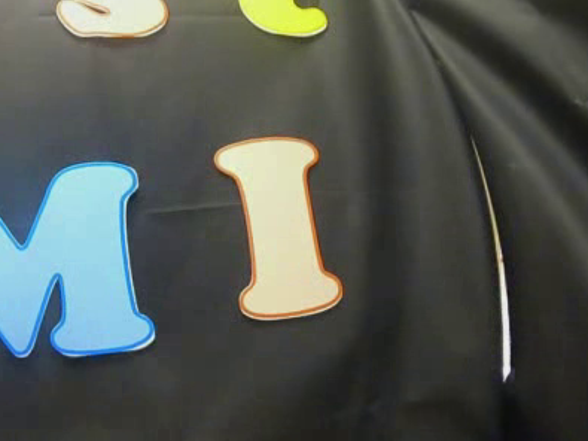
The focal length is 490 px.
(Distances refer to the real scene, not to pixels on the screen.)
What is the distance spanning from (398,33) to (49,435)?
1011 millimetres

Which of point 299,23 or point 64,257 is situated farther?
point 299,23

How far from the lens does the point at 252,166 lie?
0.714 meters

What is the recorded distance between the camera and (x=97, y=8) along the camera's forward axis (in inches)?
26.97

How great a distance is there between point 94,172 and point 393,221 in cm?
47.7

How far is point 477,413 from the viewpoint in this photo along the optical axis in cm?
73.5

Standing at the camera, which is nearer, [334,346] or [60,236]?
[60,236]

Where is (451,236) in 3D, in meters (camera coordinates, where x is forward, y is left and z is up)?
(0.801, -0.280, -0.017)

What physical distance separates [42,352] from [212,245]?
0.955 feet

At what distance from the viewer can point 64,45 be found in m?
0.640

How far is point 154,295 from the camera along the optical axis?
0.618 meters

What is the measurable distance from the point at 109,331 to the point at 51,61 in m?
0.468

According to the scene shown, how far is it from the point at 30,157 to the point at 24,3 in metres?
0.331

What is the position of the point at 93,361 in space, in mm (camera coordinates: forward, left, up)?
(566, 263, -213)

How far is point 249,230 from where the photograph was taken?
69.3cm

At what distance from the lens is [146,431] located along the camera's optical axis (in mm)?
579

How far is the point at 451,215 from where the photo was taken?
810 mm

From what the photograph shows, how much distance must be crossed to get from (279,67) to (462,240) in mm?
440

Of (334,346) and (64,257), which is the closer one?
(64,257)

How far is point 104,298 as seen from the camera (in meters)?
0.584

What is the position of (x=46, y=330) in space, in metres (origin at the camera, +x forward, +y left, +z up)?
(0.548, 0.322, -0.162)
